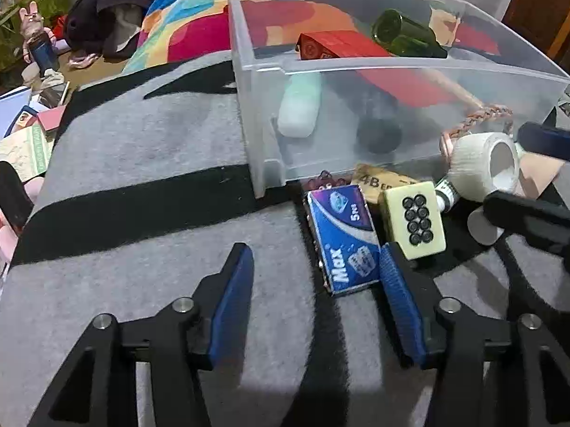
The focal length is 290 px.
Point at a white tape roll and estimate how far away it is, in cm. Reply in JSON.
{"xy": [487, 164], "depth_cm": 12.7}
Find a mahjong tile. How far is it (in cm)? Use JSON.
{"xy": [414, 221], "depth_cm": 12.4}
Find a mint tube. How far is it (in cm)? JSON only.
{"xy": [299, 108], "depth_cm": 11.7}
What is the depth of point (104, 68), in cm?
62.2
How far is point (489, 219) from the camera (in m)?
0.113
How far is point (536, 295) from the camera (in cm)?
12.1
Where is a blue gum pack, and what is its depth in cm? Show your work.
Position in the image: (346, 244)
Endpoints: (333, 187), (359, 289)
Size in pixels = sqrt((359 - 333)**2 + (289 - 187)**2) = 105 px
Physical size ~ 4.9 cm
Distance = focal length * physical size / size in pixels = 290 * 4.9 / 105 = 13.5 cm
